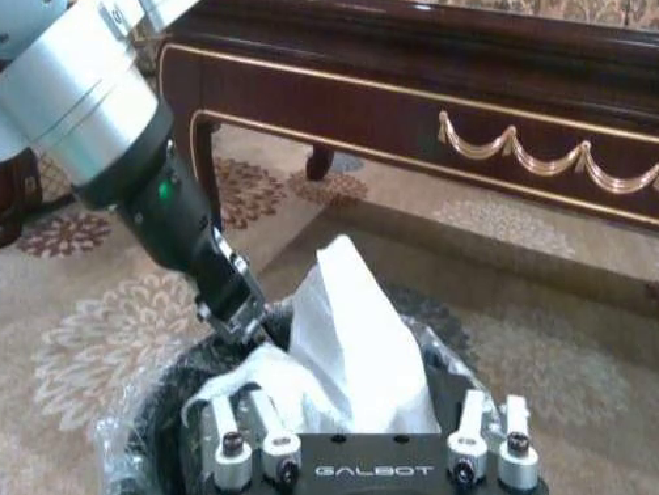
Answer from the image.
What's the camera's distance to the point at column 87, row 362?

About 31.0 in from the camera.

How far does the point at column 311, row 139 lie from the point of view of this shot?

The point at column 311, row 139 sits about 32.1 in away.

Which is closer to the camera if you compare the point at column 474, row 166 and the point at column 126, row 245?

Pretty sure it's the point at column 474, row 166.

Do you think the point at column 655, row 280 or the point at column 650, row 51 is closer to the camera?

It's the point at column 650, row 51.

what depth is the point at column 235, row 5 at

I'd say 30.9 in.

